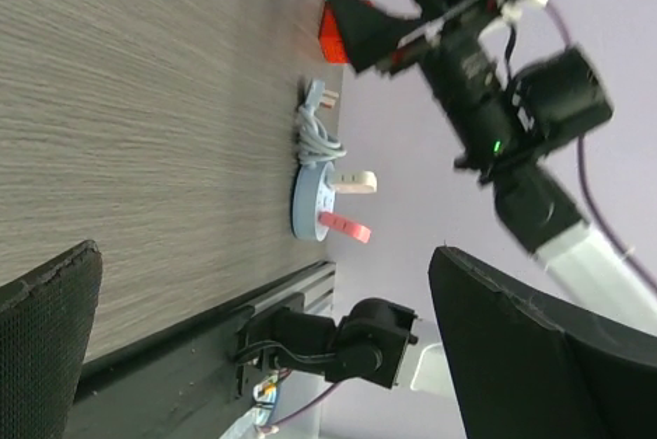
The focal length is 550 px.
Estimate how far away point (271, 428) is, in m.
0.62
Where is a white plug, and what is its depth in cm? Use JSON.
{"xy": [343, 181], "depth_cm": 65.7}
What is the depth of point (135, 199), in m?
0.34
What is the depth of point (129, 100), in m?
0.32
